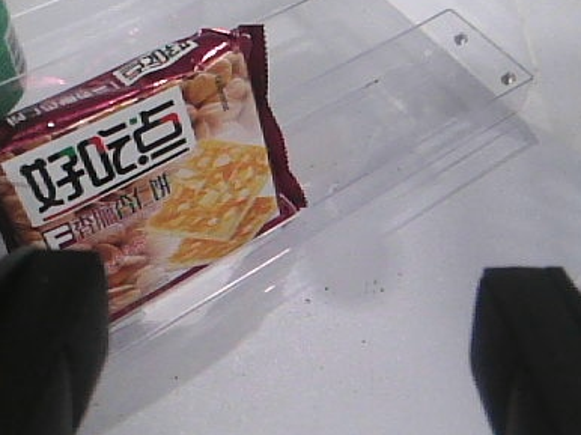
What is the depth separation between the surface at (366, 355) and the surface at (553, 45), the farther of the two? 12.2 centimeters
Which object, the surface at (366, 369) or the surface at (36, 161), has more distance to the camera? The surface at (366, 369)
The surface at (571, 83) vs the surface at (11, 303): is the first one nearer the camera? No
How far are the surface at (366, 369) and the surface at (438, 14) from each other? 27.5 centimeters
